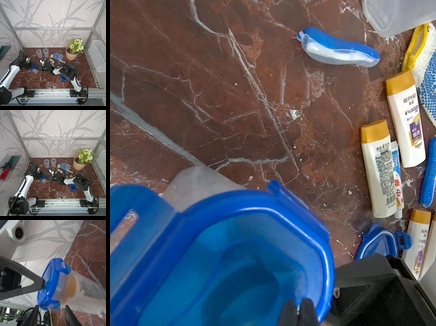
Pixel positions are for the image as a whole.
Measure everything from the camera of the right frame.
The loose bottles at (406, 120) is approximately 3.7cm in width.
Physically, the loose bottles at (406, 120) is about 11.9cm in length.
Comparing how far the toothbrushes at (432, 170) and the loose bottles at (406, 120) are from the camera, the nearer is the loose bottles.
